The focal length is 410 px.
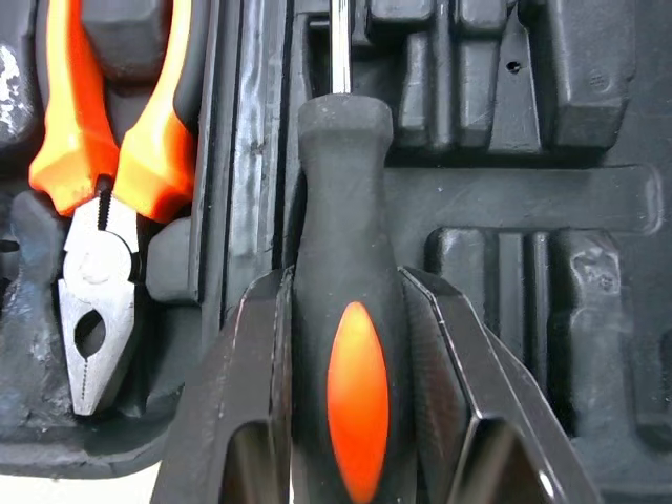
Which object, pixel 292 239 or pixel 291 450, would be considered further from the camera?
pixel 292 239

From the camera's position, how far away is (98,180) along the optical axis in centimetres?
11.5

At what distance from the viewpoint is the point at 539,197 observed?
4.57 inches

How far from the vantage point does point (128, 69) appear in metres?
0.123

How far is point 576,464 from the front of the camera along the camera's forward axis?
52 mm

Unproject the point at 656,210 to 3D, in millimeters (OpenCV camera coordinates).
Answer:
(87, -11, 112)

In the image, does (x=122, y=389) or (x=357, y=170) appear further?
(x=122, y=389)

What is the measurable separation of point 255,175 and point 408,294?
4.8 cm

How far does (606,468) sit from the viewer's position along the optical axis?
0.096 m

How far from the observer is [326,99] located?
0.089 metres

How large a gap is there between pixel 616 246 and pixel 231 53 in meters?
0.112

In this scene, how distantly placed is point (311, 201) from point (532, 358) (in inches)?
2.80

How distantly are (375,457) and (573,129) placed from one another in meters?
0.097

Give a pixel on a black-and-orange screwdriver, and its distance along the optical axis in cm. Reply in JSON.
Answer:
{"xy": [356, 399], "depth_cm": 7.0}

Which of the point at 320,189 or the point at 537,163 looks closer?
the point at 320,189

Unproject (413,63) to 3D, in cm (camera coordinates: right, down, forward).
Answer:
(2.1, -5.1, 11.1)

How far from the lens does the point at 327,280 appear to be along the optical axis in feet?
0.255

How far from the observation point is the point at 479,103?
4.41 inches
